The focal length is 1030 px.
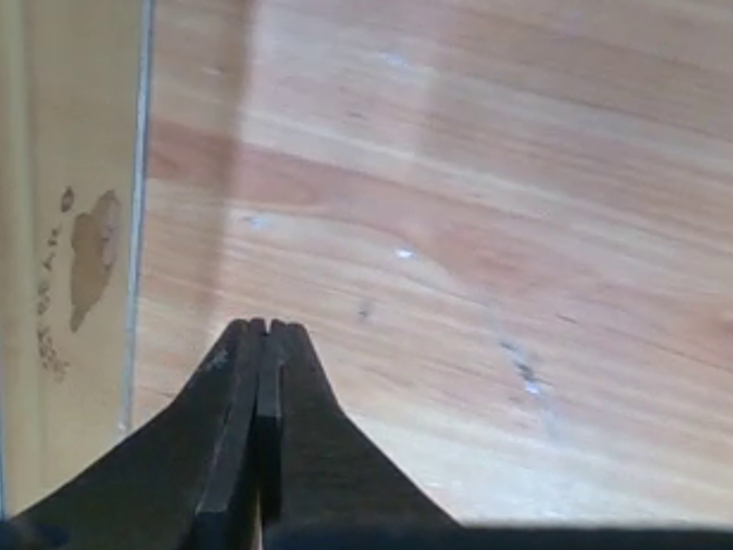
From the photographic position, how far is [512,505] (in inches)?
9.05

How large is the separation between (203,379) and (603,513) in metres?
0.14

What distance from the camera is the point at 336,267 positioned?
0.20 m

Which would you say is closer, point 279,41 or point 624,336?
point 279,41

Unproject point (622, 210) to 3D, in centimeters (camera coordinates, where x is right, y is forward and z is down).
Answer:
(4.5, 18.2, -1.2)

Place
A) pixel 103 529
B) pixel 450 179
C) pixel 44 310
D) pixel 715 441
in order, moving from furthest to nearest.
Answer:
1. pixel 715 441
2. pixel 450 179
3. pixel 44 310
4. pixel 103 529

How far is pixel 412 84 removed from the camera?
0.579ft

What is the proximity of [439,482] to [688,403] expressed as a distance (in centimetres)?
5.9

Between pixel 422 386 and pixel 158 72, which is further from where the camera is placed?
pixel 422 386

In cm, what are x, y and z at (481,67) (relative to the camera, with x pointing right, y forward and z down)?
(1.9, 17.2, -3.5)

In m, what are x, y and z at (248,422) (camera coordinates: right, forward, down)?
(-0.012, 0.105, 0.015)

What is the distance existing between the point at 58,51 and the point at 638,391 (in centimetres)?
12.8

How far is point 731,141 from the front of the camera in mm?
170

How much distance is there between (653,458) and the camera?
0.21 meters

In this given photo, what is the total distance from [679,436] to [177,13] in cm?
12.8

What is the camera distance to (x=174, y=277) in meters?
0.22

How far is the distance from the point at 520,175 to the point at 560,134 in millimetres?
11

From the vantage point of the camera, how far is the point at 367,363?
0.714 feet

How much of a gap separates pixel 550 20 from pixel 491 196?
0.04m

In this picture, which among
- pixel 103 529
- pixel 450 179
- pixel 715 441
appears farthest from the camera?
pixel 715 441

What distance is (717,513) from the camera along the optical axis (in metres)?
0.22

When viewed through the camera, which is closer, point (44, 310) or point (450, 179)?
point (44, 310)

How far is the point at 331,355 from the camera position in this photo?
0.22m
